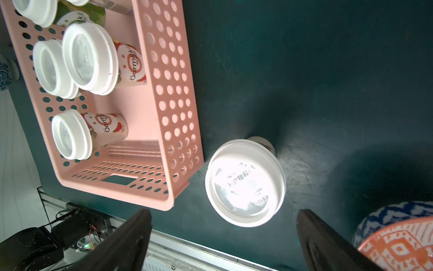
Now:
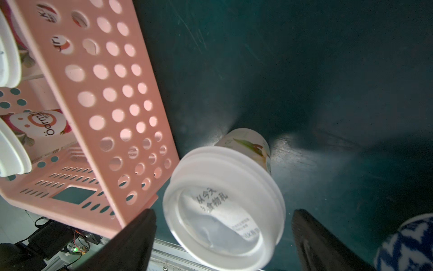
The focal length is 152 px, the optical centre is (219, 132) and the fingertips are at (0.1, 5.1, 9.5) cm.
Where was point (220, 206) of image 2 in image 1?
[242, 181]
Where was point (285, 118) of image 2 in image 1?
[287, 130]
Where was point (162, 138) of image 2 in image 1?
[195, 139]
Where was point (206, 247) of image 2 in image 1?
[230, 211]
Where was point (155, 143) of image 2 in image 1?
[191, 142]
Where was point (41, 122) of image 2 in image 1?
[102, 121]
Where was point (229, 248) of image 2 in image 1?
[245, 211]
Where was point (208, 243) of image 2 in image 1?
[232, 208]
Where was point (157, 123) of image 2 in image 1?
[193, 128]
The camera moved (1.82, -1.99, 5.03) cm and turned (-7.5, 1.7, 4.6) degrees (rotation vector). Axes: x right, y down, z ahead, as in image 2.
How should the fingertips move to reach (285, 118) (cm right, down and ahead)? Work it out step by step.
Same point in image 1: (287, 130)
Lens distortion: small
With the camera's turn undone = (287, 130) rotated by (7.5, -1.7, -4.6) degrees = (281, 105)
Parallax in y = 105 − 118 = -13 px
Pixels from centre = 105 − 132 = -27 px
Depth = (focal length × move down − pixels from centre × move ahead) / parallax = (152 × (-1.99) − (-27) × 5.03) / (-13) = (-302.48 − (-135.81)) / (-13) = -166.67 / (-13) = 12.8 cm
Right of the camera = (x − centre x) × depth / focal length = (285 − 219) × 12.8 / 152 = 5.6 cm
Down from the camera = (y − centre y) × depth / focal length = (118 − 132) × 12.8 / 152 = -1.2 cm
From the fingertips = (right, down, depth) − fingertips = (5.6, -1.2, 12.8) − (0.1, 5.1, 9.5) = (5.5, -6.3, 3.3) cm
Between the fingers? no
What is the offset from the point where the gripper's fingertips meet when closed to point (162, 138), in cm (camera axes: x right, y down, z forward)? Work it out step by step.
Same point in image 1: (195, 139)
Lens distortion: small
With the camera's turn undone = (195, 139) rotated by (7.5, -1.7, -4.6) degrees = (190, 121)
Parallax in x = 190 − 162 = 28 px
Pixels from centre = 190 − 219 = -29 px
Depth = (focal length × move right − pixels from centre × move ahead) / parallax = (152 × 1.82 − (-29) × 5.03) / 28 = (276.64 − (-145.87)) / 28 = 422.51 / 28 = 15.1 cm
Right of the camera = (x − centre x) × depth / focal length = (162 − 219) × 15.1 / 152 = -5.7 cm
Down from the camera = (y − centre y) × depth / focal length = (138 − 132) × 15.1 / 152 = 0.6 cm
From the fingertips = (right, down, depth) − fingertips = (-5.7, 0.6, 15.1) − (0.1, 5.1, 9.5) = (-5.8, -4.5, 5.6) cm
Between the fingers? no
